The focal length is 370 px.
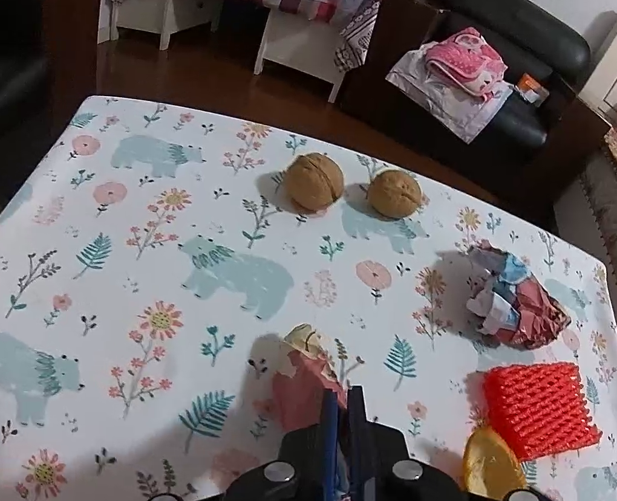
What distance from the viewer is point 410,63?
3.721 feet

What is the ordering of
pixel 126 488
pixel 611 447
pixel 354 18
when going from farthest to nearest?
pixel 354 18 → pixel 611 447 → pixel 126 488

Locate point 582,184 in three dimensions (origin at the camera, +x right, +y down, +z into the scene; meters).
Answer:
(0.986, -0.287, 1.086)

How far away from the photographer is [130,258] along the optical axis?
18.8 cm

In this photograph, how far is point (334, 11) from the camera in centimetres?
117.7

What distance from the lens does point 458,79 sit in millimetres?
1075

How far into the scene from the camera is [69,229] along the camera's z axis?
0.19m

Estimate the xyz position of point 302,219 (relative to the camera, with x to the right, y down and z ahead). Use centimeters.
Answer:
(-0.4, -2.0, 23.9)

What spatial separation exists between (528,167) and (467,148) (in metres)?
0.24

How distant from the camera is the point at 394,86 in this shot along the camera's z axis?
124.7 centimetres

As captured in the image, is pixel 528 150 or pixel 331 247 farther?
pixel 528 150

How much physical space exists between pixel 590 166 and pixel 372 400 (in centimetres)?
139.5

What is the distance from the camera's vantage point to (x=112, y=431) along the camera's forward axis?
13.0cm

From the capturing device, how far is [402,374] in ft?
0.61

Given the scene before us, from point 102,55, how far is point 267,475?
1955mm

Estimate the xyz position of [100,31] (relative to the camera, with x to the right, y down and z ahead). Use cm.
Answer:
(-108.2, -116.4, 145.8)

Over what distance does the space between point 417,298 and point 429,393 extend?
62 mm

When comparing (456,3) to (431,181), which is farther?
(456,3)

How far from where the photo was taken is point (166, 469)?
0.13 meters

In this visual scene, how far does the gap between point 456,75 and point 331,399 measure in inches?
49.20

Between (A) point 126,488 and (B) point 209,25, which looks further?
(B) point 209,25

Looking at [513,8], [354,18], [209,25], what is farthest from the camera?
[209,25]

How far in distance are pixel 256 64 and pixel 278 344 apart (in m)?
1.56
